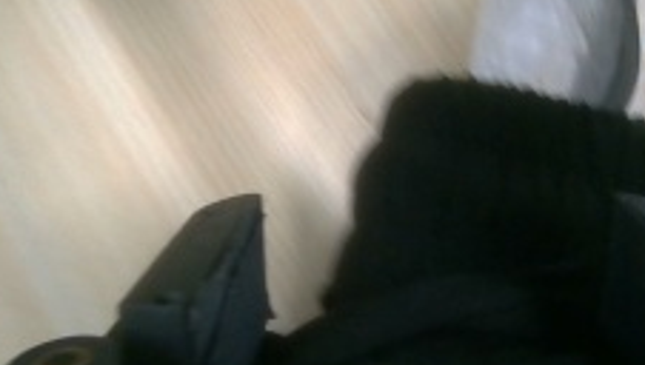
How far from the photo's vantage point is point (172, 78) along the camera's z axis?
5.60 inches

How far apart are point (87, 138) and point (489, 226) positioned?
0.278ft

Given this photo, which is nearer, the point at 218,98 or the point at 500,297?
the point at 500,297

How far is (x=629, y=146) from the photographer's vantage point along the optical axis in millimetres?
117

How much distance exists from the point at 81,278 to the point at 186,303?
0.07 metres

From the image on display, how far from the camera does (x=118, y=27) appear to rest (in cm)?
14.6

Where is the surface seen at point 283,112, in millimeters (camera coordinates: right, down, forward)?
(-8, -16, 142)

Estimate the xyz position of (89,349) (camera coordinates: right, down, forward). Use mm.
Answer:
(-25, 18, 68)

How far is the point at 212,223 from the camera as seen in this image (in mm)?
89

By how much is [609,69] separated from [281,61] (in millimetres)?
84

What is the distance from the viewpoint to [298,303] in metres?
0.11

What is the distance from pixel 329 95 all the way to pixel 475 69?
0.04 m

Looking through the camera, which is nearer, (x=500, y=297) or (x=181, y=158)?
(x=500, y=297)

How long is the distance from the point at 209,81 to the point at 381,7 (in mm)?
46

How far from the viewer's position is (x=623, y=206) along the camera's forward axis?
9.1 centimetres

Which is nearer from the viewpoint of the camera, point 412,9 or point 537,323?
point 537,323

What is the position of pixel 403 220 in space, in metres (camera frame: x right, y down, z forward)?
(0.015, 0.007, 0.115)

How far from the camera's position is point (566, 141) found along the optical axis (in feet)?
0.38

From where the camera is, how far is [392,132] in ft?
0.41

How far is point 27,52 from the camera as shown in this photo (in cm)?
14.2
